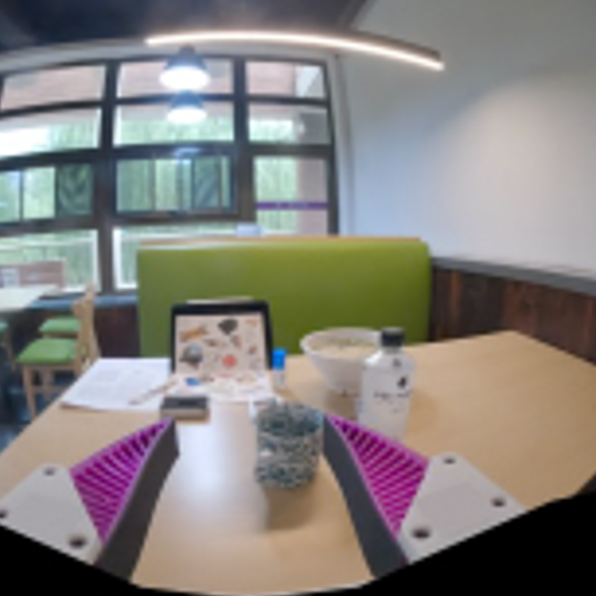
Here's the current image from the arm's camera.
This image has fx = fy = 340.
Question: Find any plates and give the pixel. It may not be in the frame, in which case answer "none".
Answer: none

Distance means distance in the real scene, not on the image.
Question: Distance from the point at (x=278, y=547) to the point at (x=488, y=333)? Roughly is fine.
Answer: Approx. 118 cm.

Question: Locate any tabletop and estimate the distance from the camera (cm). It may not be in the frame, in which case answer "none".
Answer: (x=516, y=403), 55 cm

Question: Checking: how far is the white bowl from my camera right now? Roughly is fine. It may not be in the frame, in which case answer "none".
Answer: Approx. 59 cm.

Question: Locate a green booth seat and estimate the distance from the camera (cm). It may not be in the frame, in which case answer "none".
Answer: (x=282, y=278), 141 cm

